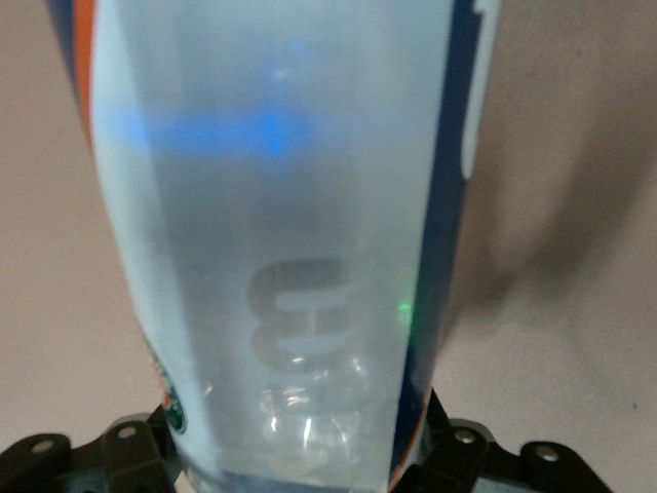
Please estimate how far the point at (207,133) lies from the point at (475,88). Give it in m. 0.069 metres
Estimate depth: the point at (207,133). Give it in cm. 7.9 centimetres
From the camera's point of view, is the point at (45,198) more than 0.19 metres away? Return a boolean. false
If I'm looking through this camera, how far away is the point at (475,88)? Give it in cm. 10.3 centimetres
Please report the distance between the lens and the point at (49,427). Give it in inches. 9.0 inches
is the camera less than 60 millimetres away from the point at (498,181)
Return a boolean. false
